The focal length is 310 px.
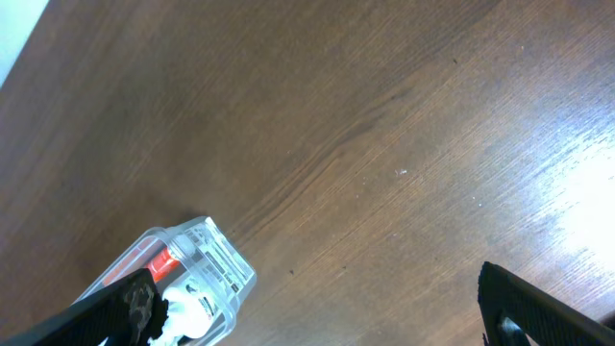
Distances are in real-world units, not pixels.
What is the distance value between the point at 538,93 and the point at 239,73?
12.50 inches

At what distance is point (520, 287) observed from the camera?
0.074 metres

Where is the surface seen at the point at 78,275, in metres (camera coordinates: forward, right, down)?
(0.477, -0.350, 0.160)

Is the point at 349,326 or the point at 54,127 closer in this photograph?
the point at 349,326

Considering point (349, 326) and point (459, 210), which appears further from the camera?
point (349, 326)

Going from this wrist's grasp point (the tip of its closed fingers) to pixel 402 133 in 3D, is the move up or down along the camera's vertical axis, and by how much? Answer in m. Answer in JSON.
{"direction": "up", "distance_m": 0.077}

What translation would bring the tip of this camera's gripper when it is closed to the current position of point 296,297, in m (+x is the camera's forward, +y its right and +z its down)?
(0.302, -0.010, 0.125)

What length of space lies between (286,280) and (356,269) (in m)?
0.091

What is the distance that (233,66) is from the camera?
37.1 cm

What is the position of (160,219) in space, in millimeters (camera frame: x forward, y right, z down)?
(427, -197, 66)

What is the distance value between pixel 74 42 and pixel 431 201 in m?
0.502

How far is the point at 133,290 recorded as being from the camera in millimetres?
80

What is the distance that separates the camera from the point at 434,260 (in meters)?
0.351

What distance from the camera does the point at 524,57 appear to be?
303mm

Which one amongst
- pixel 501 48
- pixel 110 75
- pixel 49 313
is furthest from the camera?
pixel 49 313

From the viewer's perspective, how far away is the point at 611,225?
1.007ft

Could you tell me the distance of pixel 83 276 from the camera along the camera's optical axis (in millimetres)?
475

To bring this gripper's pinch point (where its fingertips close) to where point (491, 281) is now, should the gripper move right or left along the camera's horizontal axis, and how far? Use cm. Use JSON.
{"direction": "right", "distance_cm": 5.1}

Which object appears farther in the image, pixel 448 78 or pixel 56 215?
pixel 56 215

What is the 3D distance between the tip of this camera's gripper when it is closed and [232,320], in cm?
25.3

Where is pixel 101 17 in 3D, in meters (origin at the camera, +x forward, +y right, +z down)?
(0.402, -0.265, -0.201)

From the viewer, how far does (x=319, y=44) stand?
345mm

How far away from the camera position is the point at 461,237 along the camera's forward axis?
1.117 feet

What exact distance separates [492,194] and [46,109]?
1.945 feet

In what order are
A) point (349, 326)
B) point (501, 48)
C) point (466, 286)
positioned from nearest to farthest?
point (501, 48) < point (466, 286) < point (349, 326)

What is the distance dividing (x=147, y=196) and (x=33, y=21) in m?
0.283

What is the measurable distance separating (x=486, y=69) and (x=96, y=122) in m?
0.487
